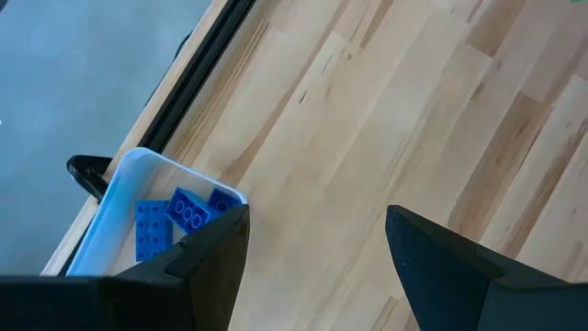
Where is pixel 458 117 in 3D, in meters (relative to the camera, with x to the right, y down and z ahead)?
(0.189, -0.059, 0.343)

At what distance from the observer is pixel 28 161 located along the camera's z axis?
1259 mm

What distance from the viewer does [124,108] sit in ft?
4.15

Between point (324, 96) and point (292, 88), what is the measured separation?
1.51 inches

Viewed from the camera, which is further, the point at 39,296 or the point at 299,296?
the point at 299,296

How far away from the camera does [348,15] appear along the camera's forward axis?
351 mm

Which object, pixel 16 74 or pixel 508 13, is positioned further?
pixel 16 74

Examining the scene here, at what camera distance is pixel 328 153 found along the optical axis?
1.122ft

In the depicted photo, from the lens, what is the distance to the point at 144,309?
4.3cm

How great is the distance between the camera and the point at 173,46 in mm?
1280

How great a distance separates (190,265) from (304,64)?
1.050ft

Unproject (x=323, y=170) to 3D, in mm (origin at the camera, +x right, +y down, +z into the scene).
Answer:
(32, 2, 341)

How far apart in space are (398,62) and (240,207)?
0.31 metres

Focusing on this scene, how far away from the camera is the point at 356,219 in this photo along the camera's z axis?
1.110 ft

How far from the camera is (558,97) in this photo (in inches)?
13.46

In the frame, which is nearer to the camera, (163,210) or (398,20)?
(163,210)

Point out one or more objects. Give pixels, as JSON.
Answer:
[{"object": "clear bin", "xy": [129, 199]}]

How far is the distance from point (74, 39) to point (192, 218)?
57.15 inches
